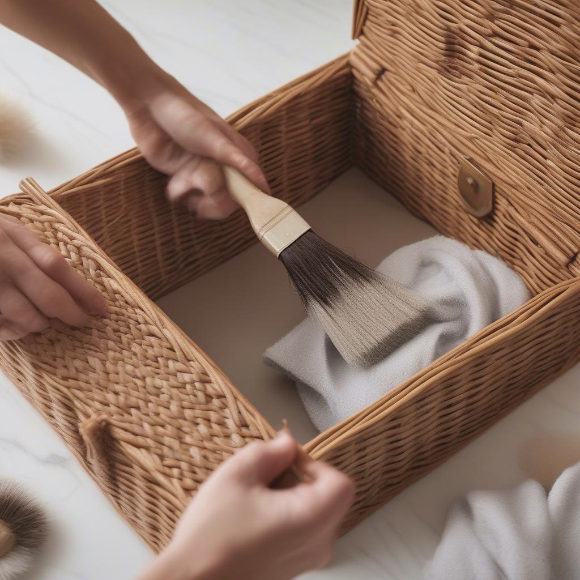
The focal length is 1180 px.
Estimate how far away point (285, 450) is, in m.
0.737
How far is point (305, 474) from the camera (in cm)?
74.3
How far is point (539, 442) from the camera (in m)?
0.955
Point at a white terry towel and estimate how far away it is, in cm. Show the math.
Pixel: (454, 321)
Edge pixels: (298, 393), (503, 263)
Span in the image = √((503 - 298)² + (393 - 263)²) = 243 px
True span ≈ 20.0 cm
Distance from the camera = focal length × true span / span in the image = 1180 × 20.0 / 243 = 97.1 cm
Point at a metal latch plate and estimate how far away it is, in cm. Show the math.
Pixel: (475, 188)
Edge pixels: (464, 157), (484, 215)
Span in the image = √((484 - 464)² + (215 - 157)²) = 61 px
True span ≈ 5.3 cm
Distance from the camera = focal length × true span / span in the image = 1180 × 5.3 / 61 = 102.5 cm
